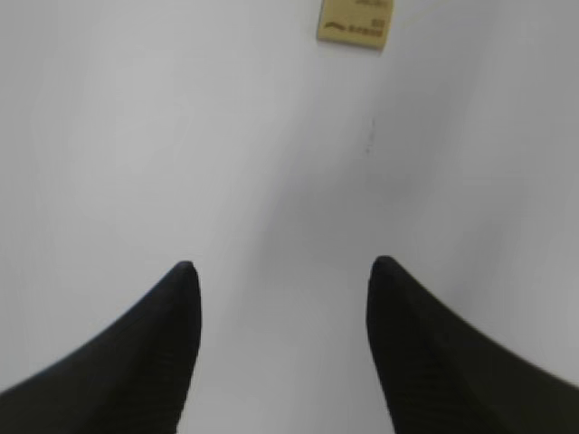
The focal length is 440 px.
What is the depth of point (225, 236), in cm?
23.3
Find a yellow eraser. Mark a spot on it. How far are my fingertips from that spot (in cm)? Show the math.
Where the fingertips would meet: pixel (286, 293), depth: about 12.1 cm
Yellow eraser: pixel (350, 22), depth: about 20.9 cm
Forward = object depth - fingertip depth = 20.9 - 12.1 = 8.8 cm
Right of the fingertips: about 2.9 cm
Down from the fingertips: about -10.9 cm
Straight-line distance = sqrt(forward^2 + right^2 + down^2) = sqrt(8.8^2 + 2.9^2 + (-10.9)^2) = 14.3 cm
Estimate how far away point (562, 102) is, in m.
0.23
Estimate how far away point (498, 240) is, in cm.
24.5
